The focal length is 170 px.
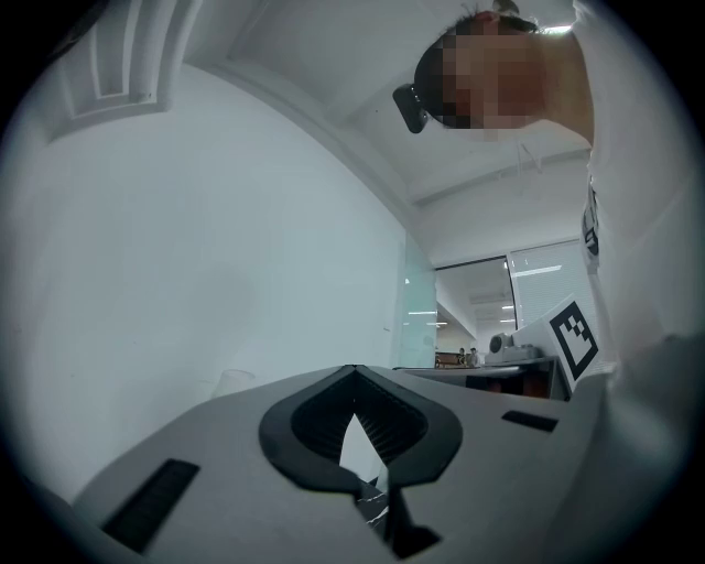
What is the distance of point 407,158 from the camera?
1755 millimetres

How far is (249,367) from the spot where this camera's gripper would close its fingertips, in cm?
67.1

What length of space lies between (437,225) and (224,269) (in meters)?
2.42

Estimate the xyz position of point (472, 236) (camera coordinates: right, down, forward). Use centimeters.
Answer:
(145.0, -56.2, 173.0)

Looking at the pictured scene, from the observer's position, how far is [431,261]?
2004mm

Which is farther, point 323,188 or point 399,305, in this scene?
point 399,305

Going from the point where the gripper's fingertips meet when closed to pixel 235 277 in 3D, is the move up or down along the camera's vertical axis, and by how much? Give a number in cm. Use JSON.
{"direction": "up", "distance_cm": 7.4}

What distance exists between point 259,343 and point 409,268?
4.400ft

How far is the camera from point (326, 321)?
0.85m

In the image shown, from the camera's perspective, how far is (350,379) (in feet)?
0.31

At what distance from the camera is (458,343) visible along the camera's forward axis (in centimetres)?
447.3

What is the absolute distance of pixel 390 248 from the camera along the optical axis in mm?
1393

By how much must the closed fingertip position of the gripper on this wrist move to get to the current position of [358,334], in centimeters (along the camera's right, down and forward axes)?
(2.9, 26.6, 88.2)

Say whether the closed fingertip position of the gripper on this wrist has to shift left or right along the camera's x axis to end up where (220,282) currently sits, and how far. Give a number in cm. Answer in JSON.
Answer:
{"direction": "left", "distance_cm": 50.2}

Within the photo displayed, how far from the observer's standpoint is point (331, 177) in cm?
100.5

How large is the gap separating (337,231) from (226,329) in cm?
76.9

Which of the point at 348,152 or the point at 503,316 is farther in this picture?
the point at 503,316

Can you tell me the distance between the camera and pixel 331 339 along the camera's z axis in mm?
847

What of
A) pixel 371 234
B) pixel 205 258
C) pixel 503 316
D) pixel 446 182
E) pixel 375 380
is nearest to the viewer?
pixel 375 380

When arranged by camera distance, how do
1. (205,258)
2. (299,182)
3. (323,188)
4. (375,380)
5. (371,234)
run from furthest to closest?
(371,234)
(323,188)
(299,182)
(205,258)
(375,380)

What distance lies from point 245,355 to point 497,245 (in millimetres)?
2338

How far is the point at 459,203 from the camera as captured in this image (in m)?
1.96

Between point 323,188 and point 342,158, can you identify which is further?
point 342,158

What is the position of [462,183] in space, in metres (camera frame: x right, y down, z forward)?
(1.401, -1.270, 1.718)

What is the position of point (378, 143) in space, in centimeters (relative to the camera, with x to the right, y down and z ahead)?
(30.6, -165.0, 162.6)

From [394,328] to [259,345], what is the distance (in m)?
0.99

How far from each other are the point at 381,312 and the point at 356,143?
1757 millimetres
